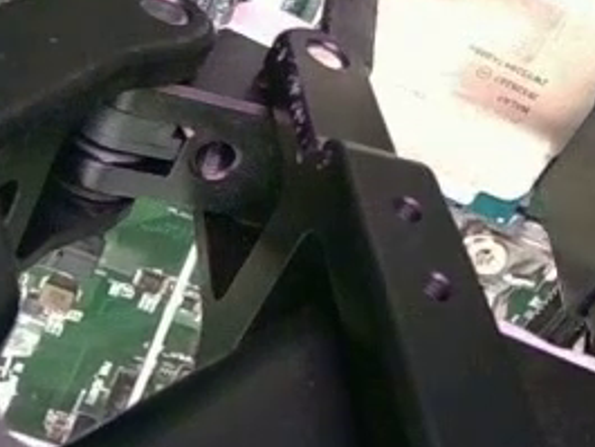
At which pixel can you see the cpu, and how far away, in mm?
[513,70], 146 mm

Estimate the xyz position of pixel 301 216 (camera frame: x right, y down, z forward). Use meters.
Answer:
(0.001, -0.001, 0.094)

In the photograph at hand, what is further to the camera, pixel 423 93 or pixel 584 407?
pixel 423 93

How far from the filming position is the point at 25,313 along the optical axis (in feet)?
0.683

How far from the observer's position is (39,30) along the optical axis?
0.094 metres

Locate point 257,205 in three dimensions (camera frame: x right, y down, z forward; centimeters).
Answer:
(-0.5, -0.2, 10.9)

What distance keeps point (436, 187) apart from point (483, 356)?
0.022 meters

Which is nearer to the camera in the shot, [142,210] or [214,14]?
[214,14]

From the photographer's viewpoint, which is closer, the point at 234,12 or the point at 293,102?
the point at 293,102

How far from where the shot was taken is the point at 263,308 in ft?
0.314

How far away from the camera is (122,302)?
0.203 meters

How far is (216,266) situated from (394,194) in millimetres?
31

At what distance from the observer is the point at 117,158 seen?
0.105m

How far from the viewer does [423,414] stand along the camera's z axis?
66mm

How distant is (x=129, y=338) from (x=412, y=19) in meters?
0.105

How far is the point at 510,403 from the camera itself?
0.229 feet

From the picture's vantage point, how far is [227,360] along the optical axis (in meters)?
0.077

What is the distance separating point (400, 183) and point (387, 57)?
0.210 ft
